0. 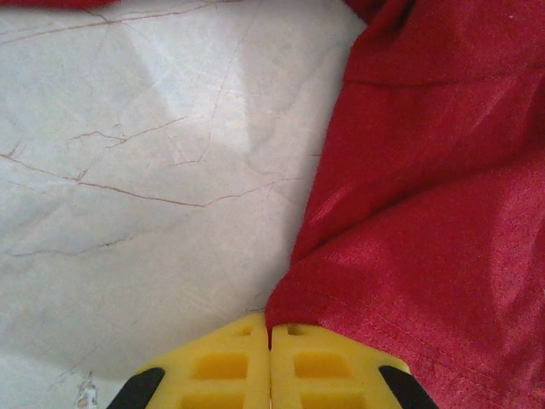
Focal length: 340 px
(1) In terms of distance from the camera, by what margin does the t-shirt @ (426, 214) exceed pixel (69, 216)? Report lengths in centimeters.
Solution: 2.5
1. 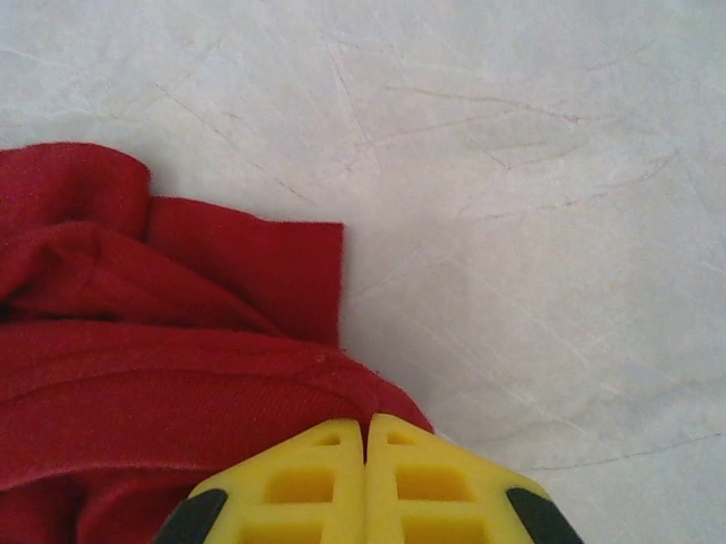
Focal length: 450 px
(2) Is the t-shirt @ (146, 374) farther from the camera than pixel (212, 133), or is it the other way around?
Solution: pixel (212, 133)
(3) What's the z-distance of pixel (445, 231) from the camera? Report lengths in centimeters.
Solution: 13.0
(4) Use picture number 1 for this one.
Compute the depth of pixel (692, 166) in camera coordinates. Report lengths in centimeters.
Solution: 12.1
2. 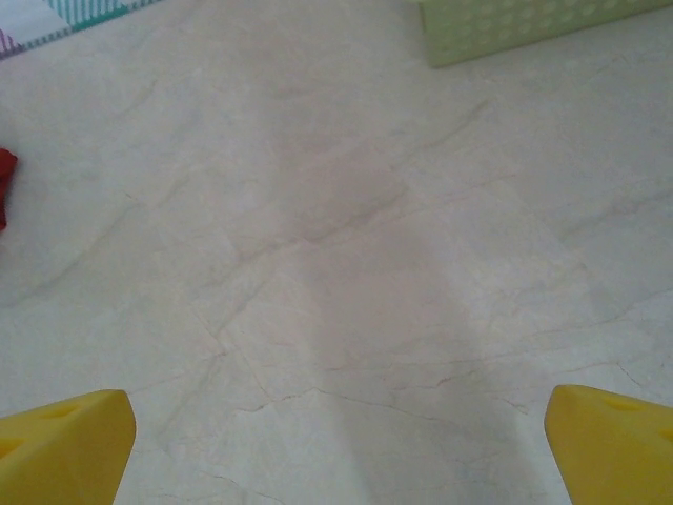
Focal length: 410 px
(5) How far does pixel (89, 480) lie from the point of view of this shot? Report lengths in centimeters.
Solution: 8.0
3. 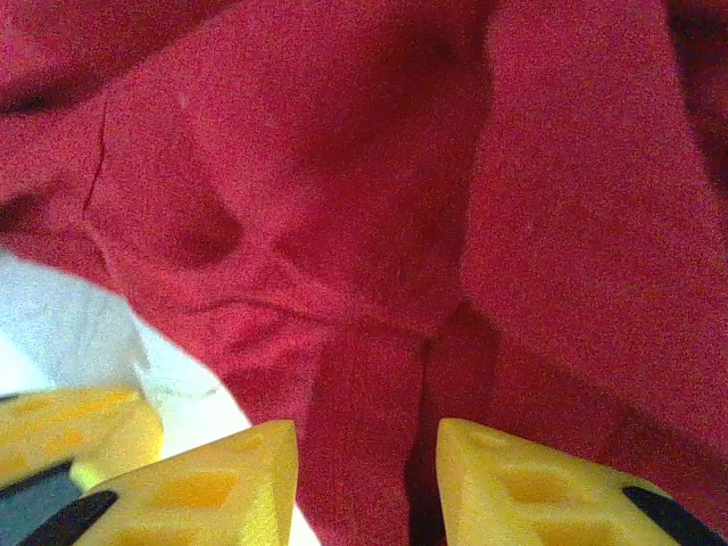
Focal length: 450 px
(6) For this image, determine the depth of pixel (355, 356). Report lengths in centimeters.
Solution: 12.0
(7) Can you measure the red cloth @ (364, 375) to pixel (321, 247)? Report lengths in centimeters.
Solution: 3.7
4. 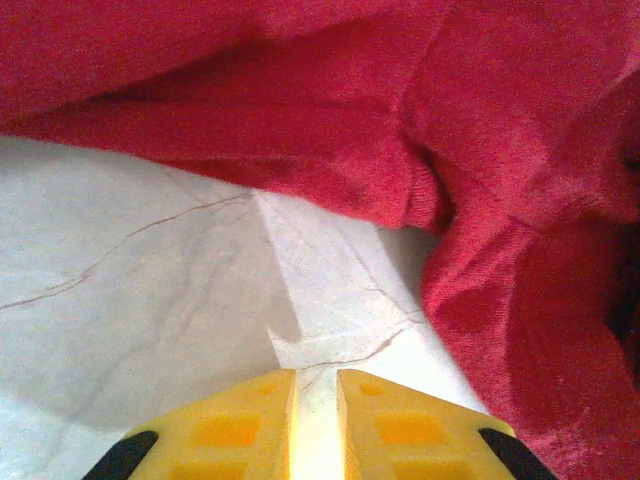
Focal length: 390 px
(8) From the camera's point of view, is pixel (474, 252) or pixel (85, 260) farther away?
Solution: pixel (474, 252)
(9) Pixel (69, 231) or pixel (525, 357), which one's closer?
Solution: pixel (69, 231)
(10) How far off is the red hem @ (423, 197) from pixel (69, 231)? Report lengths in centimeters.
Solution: 7.4
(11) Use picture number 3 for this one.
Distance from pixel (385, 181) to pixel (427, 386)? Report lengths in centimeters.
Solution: 5.4
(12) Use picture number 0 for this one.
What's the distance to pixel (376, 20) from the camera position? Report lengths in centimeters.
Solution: 9.5
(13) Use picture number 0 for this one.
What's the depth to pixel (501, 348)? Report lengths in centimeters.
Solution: 11.8
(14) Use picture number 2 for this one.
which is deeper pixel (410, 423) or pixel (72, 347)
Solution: pixel (72, 347)
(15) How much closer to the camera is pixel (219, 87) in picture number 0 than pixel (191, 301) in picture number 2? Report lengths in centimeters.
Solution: 27.2
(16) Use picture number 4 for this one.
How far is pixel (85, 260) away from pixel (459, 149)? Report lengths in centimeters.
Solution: 8.1
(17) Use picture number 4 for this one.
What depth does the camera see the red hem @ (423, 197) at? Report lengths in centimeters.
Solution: 9.1
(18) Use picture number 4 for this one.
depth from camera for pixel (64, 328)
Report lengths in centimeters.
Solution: 7.5
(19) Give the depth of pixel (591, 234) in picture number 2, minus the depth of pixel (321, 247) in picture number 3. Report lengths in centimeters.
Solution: 17.2
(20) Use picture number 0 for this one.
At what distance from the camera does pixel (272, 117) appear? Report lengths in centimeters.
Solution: 9.5
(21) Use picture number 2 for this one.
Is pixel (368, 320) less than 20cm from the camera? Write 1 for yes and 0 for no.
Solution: 0
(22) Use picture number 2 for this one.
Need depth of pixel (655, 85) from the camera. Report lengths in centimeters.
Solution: 29.8
